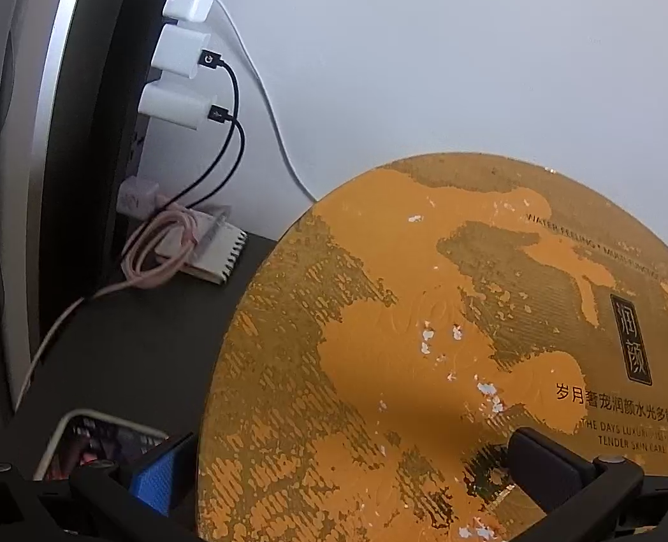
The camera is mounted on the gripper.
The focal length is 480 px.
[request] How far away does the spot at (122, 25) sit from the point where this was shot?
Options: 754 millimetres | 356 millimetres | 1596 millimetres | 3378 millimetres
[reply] 356 millimetres
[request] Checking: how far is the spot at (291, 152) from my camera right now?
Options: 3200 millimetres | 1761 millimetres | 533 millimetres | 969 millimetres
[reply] 533 millimetres
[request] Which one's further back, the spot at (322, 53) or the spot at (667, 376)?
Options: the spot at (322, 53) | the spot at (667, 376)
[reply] the spot at (322, 53)
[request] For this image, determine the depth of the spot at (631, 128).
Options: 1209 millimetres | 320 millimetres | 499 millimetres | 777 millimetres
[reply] 499 millimetres
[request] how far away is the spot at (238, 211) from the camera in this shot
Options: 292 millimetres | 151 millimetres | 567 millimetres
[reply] 567 millimetres
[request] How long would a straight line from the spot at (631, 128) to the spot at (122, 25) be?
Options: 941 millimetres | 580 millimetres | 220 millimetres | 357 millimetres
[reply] 580 millimetres
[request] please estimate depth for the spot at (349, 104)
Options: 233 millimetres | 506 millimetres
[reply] 506 millimetres
